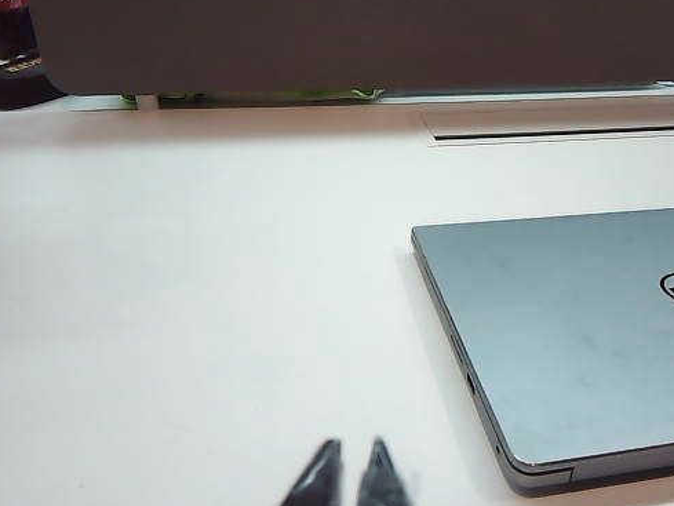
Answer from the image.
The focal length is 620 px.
1. What side-to-side motion aligns the claw with the thin silver-grey laptop? No need to be exact.
Right: 126 mm.
